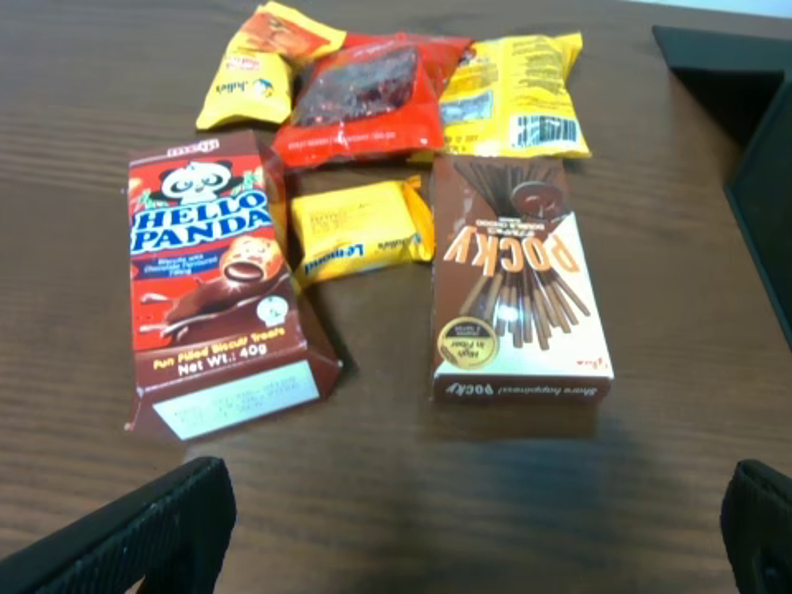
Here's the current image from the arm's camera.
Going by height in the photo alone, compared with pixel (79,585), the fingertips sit higher.
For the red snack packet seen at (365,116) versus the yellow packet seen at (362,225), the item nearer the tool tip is the yellow packet.
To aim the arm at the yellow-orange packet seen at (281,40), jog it 13 cm left and 7 cm up.
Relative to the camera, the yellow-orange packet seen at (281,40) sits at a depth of 36 cm.
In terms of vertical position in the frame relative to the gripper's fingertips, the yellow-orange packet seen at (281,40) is further up.
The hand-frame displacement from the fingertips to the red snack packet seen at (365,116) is 6 cm left, 3 cm up and 25 cm forward.
